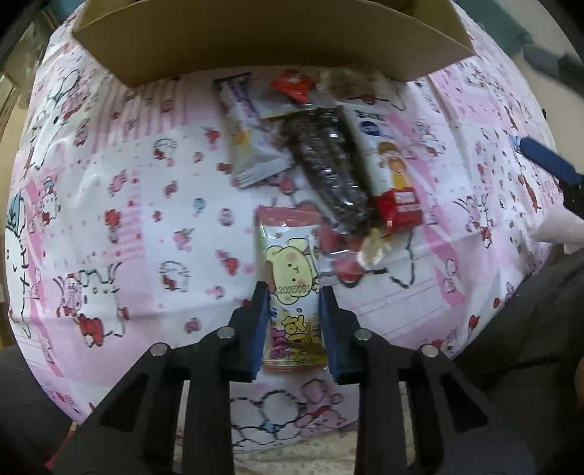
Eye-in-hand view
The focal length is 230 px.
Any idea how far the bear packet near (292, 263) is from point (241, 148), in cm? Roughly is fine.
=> 7 centimeters
